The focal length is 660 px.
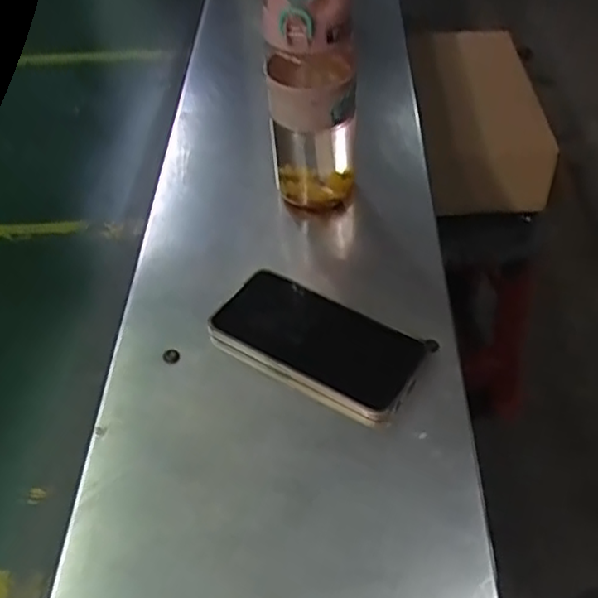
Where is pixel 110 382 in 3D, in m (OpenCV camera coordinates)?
(-0.139, 0.062, 0.493)

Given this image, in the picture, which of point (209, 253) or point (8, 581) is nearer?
point (8, 581)

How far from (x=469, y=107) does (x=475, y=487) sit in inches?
23.59

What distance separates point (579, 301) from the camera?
4.212ft

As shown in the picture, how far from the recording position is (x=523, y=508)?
47.76 inches

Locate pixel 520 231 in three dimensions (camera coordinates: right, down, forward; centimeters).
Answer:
(31.0, -9.4, 91.7)

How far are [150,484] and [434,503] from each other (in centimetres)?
18.5

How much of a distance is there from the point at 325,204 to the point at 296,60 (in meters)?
0.133

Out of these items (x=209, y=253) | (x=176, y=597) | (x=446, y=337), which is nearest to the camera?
(x=176, y=597)

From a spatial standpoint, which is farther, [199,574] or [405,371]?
[405,371]

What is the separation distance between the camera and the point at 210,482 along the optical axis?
0.432 m

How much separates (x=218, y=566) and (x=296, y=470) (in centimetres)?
7.9

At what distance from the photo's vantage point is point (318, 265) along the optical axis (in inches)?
22.95

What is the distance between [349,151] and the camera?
58.0 centimetres

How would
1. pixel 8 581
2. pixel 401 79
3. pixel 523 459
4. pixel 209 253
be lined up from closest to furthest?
pixel 8 581 < pixel 209 253 < pixel 401 79 < pixel 523 459

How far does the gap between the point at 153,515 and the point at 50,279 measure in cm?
30.3

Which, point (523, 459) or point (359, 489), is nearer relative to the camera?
point (359, 489)

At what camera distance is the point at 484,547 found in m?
0.386

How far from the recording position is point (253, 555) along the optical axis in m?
0.399

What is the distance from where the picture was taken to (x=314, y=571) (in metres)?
0.393

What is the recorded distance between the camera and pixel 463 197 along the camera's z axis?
840mm

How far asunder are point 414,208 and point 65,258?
332mm

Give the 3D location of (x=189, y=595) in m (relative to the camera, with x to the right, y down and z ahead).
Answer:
(-0.064, 0.173, 0.380)
